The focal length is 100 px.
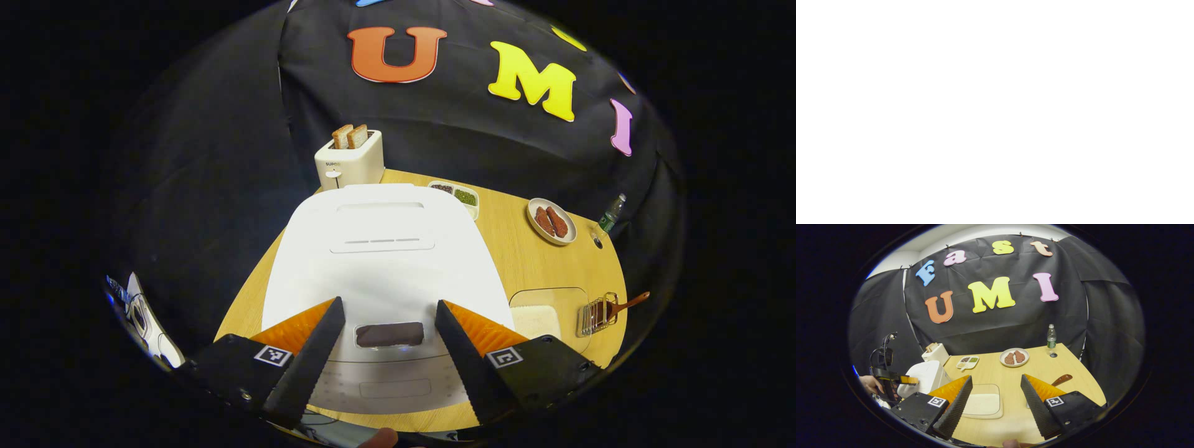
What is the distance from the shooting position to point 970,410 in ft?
1.016

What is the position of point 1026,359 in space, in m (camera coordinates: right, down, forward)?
(0.203, 0.163, 0.630)

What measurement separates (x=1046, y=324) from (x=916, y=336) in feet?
4.250

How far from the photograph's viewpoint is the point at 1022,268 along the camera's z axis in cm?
66.6

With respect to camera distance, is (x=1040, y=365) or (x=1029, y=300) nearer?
(x=1040, y=365)

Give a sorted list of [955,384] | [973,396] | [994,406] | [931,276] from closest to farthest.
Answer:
1. [955,384]
2. [994,406]
3. [973,396]
4. [931,276]

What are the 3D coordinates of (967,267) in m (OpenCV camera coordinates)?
(-0.272, -0.756, 0.682)

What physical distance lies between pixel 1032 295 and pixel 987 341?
60.2 centimetres

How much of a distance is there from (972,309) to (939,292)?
1.301 ft

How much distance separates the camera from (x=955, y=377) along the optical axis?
22.56 inches

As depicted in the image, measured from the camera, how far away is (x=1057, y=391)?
8.1 cm

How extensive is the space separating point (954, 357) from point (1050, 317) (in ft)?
3.122

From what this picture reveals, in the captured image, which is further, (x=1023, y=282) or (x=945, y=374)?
(x=1023, y=282)

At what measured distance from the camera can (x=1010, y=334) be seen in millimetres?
850

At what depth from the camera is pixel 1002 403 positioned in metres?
0.351

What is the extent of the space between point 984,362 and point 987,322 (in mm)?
373

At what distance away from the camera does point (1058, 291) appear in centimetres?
68.5

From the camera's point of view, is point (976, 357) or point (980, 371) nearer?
point (980, 371)

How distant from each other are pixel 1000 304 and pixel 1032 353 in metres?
0.509

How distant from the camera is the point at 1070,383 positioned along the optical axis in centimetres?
34.1

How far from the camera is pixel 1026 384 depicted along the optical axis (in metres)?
0.118

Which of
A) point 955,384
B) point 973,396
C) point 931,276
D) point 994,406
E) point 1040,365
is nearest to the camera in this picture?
point 955,384

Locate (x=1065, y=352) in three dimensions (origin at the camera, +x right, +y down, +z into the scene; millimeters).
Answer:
(495, 123, 589)
